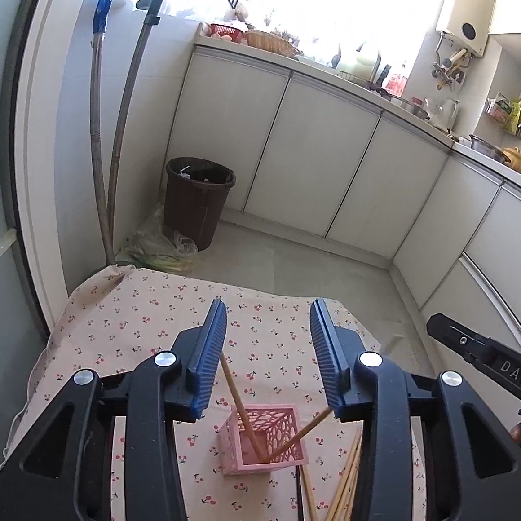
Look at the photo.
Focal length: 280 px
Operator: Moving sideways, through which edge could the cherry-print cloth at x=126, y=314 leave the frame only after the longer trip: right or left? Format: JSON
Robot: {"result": "right"}
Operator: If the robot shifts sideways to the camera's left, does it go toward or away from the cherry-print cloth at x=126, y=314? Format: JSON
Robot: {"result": "toward"}
